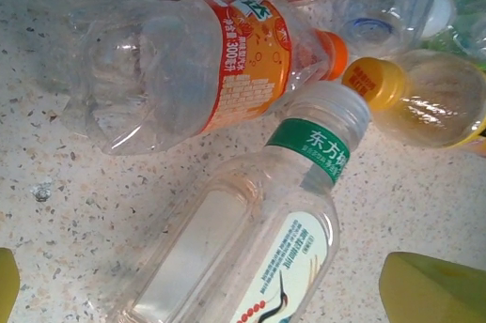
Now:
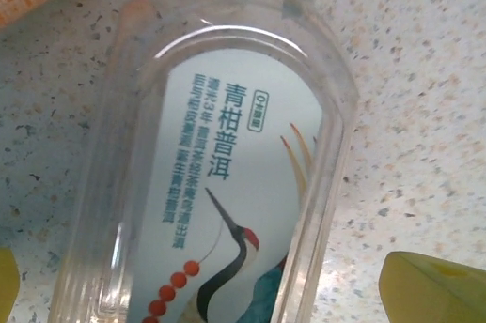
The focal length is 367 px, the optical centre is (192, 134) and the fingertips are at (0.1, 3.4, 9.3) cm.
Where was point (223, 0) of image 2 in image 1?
[310, 188]
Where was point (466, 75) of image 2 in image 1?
[352, 249]
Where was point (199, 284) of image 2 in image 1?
[261, 313]
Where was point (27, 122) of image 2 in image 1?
[145, 175]
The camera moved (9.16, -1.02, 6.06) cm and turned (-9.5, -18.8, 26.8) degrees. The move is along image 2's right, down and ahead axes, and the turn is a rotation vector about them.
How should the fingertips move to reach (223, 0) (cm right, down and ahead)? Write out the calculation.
Match in image 1: (310, 188)
Lens distortion: small
Without the rotation = (310, 188) rotated by (9.5, 18.8, -26.8) degrees = (460, 31)
Parallax in x = 460 − 223 = 237 px
Pixels from centre = 460 − 192 = 268 px
Depth = (focal length × move right − pixels from centre × move ahead) ÷ parallax = (367 × 9.16 − 268 × 6.06) ÷ 237 = (3361.72 − 1624.08) ÷ 237 = 1737.64 ÷ 237 = 7.3 cm
Right of the camera = (x − centre x) × depth ÷ focal length = (223 − 192) × 7.3 ÷ 367 = 0.6 cm
Down from the camera = (y − centre y) × depth ÷ focal length = (0 − 134) × 7.3 ÷ 367 = -2.7 cm
Offset = (right, down, depth) − fingertips = (0.6, -2.7, 7.3) − (0.1, 3.4, 9.3) = (0.5, -6.1, -2.0) cm
Between the fingers? no
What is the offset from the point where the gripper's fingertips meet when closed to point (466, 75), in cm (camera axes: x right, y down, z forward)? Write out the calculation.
Match in image 1: (352, 249)
Lens distortion: small
Without the rotation = (352, 249) rotated by (9.5, 18.8, -26.8) degrees = (548, 73)
Parallax in x = 548 − 466 = 82 px
Pixels from centre = 548 − 192 = 356 px
Depth = (focal length × move right − pixels from centre × move ahead) ÷ parallax = (367 × 9.16 − 356 × 6.06) ÷ 82 = (3361.72 − 2157.36) ÷ 82 = 1204.36 ÷ 82 = 14.7 cm
Right of the camera ≈ 11.2 cm
Down from the camera ≈ -2.4 cm
Offset = (right, down, depth) − fingertips = (11.2, -2.4, 14.7) − (0.1, 3.4, 9.3) = (11.1, -5.8, 5.4) cm
Between the fingers? no
